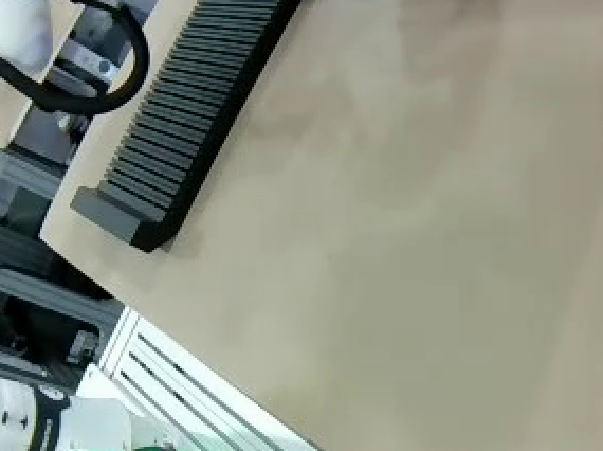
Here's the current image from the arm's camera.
1. closest to cam between point column 151, row 318 and point column 89, row 322? Answer in a sentence.
Point column 151, row 318 is closer to the camera.
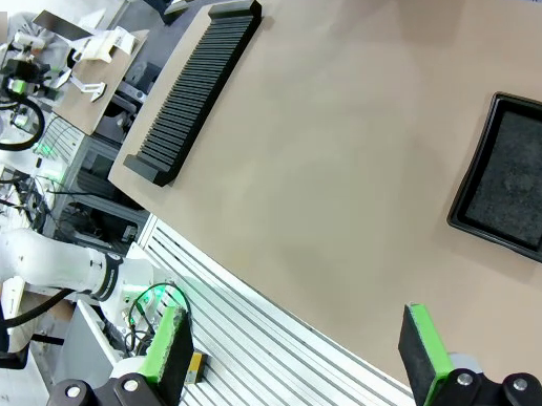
2. closest to cam between point column 511, row 48 and point column 90, row 73? Answer in a sentence.
Point column 511, row 48 is closer to the camera.
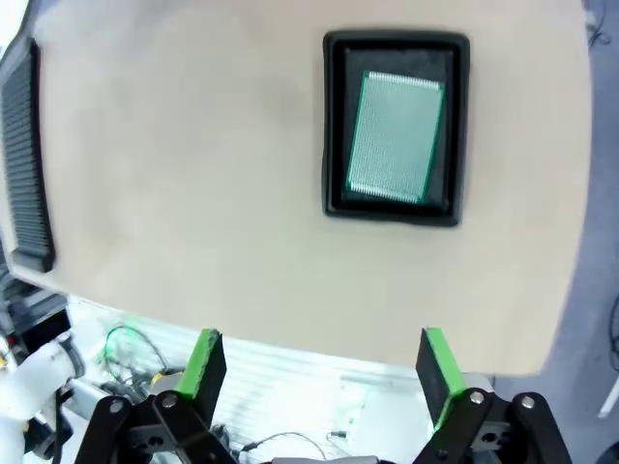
3. closest to cam between point column 194, row 335 and point column 196, row 218? Answer in a sentence.
Point column 196, row 218 is closer to the camera.
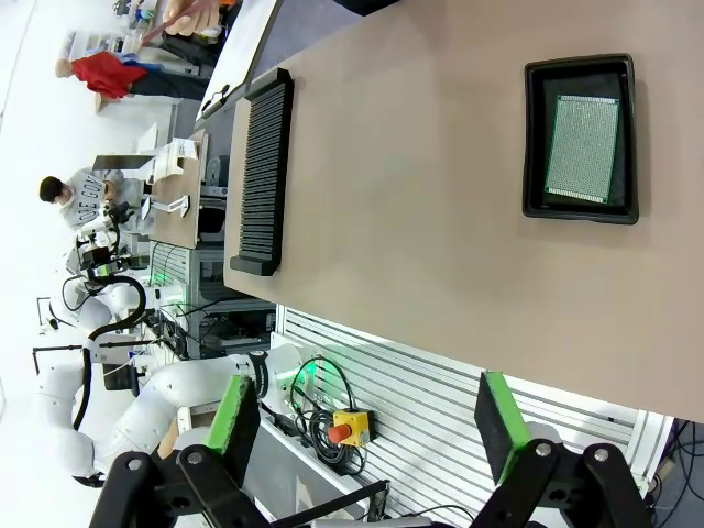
4. closest to cam between point column 348, row 98 and point column 674, row 199? Answer in a sentence.
Point column 674, row 199 is closer to the camera.
